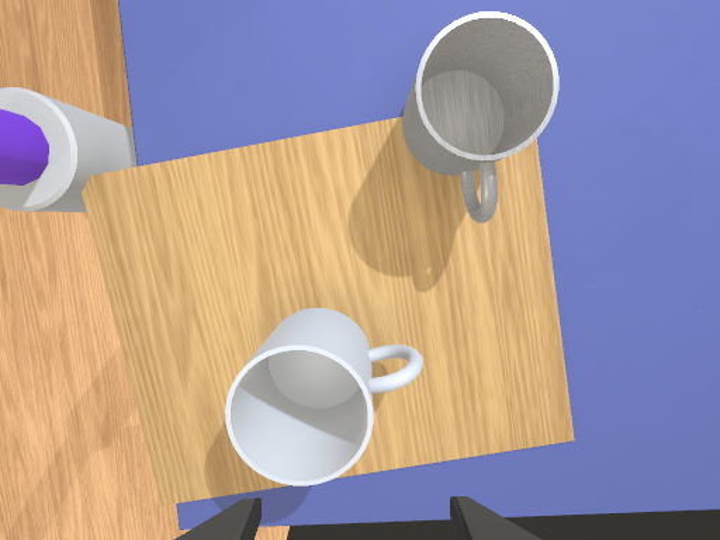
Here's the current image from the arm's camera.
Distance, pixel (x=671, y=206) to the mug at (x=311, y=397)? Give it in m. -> I'd say 0.324 m.
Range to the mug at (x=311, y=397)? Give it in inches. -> I'd estimate 13.8 in.
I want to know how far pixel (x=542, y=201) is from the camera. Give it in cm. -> Somewhere near 33.1 cm.
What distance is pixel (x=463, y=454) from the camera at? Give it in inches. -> About 14.1 in.
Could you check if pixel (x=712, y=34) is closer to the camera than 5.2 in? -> No.
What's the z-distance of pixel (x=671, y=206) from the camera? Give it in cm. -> It's about 33.2 cm away.
